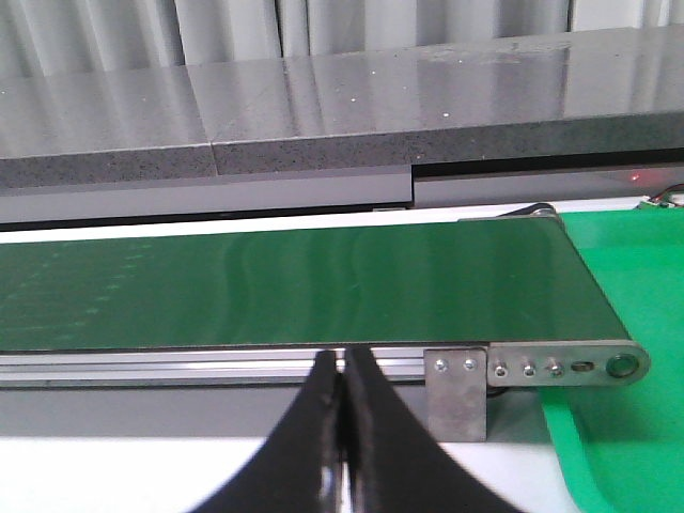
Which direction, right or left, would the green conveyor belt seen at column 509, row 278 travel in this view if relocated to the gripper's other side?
Left.
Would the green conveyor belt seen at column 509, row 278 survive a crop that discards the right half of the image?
No.
